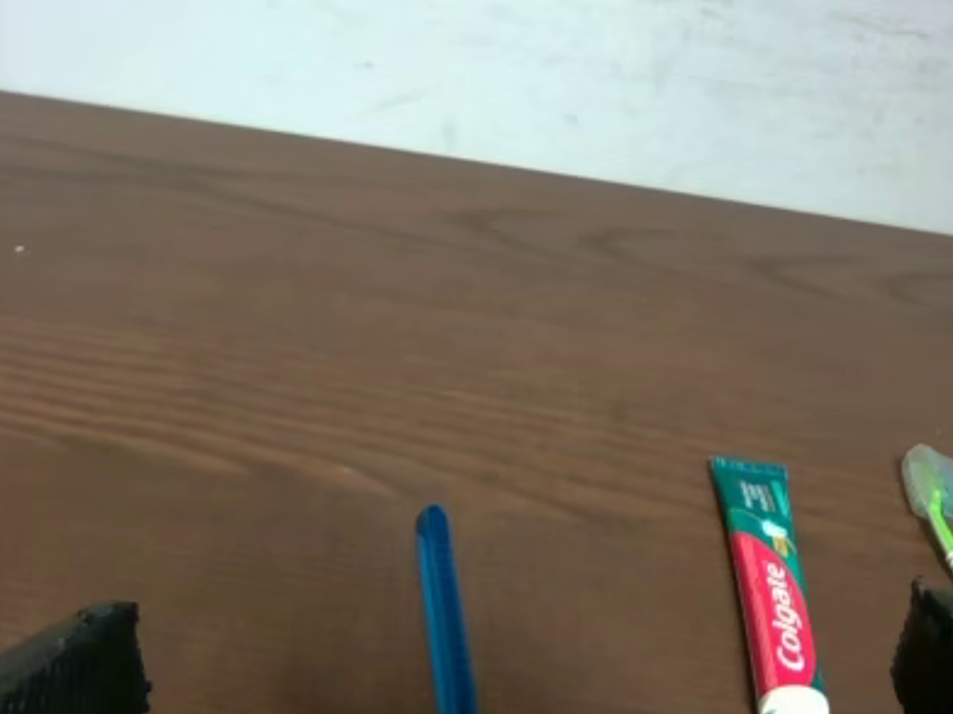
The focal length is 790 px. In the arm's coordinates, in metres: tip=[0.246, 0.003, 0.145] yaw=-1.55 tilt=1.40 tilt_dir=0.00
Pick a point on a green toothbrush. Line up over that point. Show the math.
Green toothbrush: at (942, 498)
Where the gripper would land: below the image
Offset right in the image: about 0.216 m
Offset up in the image: about 0.190 m
Image right, in the arm's axes = (cos(yaw), sin(yaw)) = (cos(-1.55), sin(-1.55)) = (0.021, -1.000)
Image up, in the arm's axes = (-sin(yaw), cos(yaw)) = (1.000, 0.021)
Move = offset right * image right + offset up * image up = 0.216 * (0.021, -1.000) + 0.190 * (1.000, 0.021) = (0.195, -0.212) m
New position = tip + move = (0.246, 0.003) + (0.195, -0.212) = (0.441, -0.209) m
Distance to move = sqrt(0.195^2 + (-0.212)^2) = 0.288 m
Lined up already (within 0.02 m)? 0.288 >= 0.02, so no
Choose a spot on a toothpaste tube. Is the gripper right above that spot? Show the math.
Toothpaste tube: at (751, 481)
Where the gripper would land: below the image
Offset right in the image: about 0.129 m
Offset up in the image: about 0.188 m
Image right, in the arm's axes = (cos(yaw), sin(yaw)) = (cos(-1.55), sin(-1.55)) = (0.021, -1.000)
Image up, in the arm's axes = (-sin(yaw), cos(yaw)) = (1.000, 0.021)
Move = offset right * image right + offset up * image up = 0.129 * (0.021, -1.000) + 0.188 * (1.000, 0.021) = (0.191, -0.125) m
New position = tip + move = (0.246, 0.003) + (0.191, -0.125) = (0.437, -0.122) m
Distance to move = sqrt(0.191^2 + (-0.125)^2) = 0.228 m
Lined up (within 0.02 m)? 0.228 >= 0.02, so no
